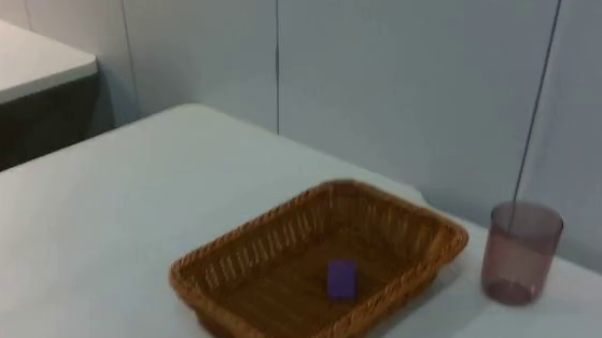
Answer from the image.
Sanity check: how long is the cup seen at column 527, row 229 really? My estimate is 4.4 inches.
